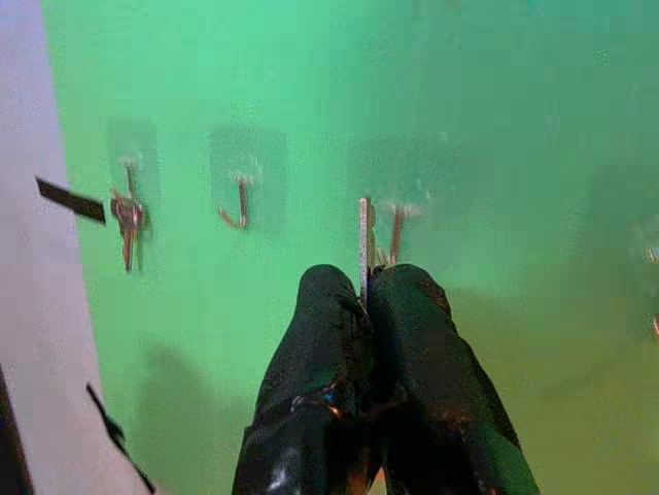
What's the depth to the surface at x=118, y=27? [inches] Number only. 8.6
Is the surface at x=607, y=41 nearer the camera than the surface at x=421, y=134 is? Write 1 for yes and 0 for no. 1
Of the two, the surface at x=304, y=48 and the surface at x=564, y=67, which is closest to the camera? surface at x=564, y=67
